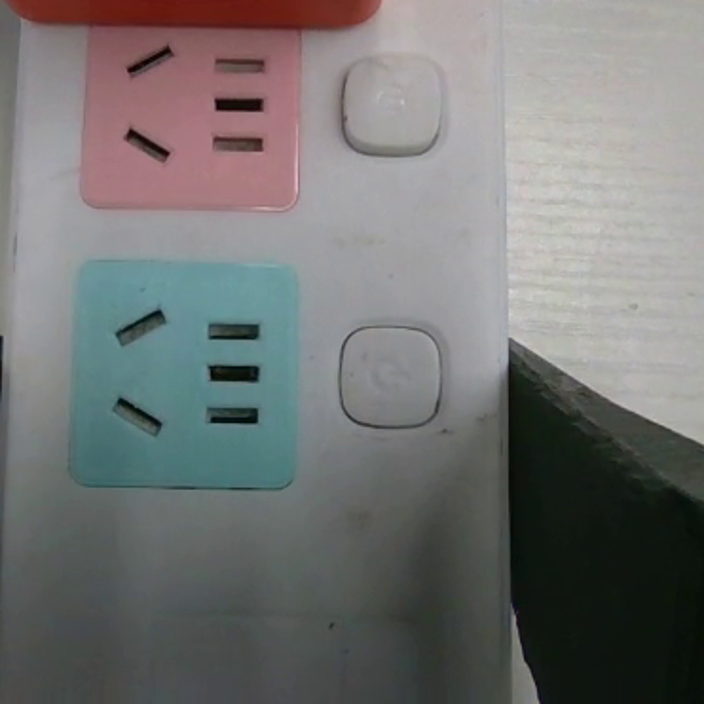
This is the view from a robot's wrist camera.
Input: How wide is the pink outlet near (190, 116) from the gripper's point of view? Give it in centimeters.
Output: approximately 3.3 centimeters
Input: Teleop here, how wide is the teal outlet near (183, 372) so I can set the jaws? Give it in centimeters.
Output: approximately 3.3 centimeters
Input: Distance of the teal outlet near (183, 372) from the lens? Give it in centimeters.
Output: approximately 12.3 centimeters
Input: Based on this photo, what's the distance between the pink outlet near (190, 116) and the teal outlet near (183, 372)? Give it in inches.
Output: approximately 1.6 inches
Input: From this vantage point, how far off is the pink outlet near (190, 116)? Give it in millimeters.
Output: approximately 128 millimeters
